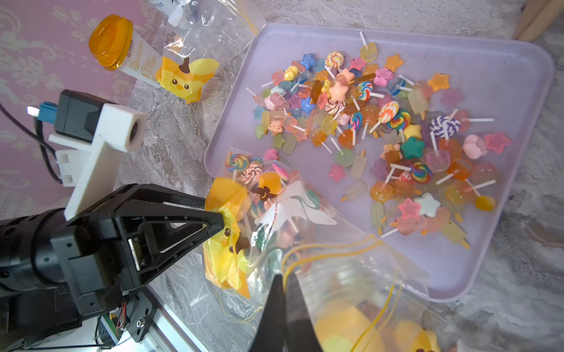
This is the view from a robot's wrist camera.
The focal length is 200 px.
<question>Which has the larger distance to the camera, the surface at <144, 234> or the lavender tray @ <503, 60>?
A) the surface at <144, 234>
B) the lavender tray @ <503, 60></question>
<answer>B</answer>
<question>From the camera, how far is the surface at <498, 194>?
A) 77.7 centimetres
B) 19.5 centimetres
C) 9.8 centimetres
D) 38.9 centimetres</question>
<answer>B</answer>
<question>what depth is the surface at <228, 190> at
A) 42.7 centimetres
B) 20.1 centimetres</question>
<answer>B</answer>
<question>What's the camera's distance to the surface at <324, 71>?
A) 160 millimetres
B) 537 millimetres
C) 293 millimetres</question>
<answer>C</answer>
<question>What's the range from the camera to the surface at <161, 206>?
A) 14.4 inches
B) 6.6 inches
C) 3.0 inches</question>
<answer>B</answer>
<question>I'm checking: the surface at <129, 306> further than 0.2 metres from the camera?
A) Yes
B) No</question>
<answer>A</answer>
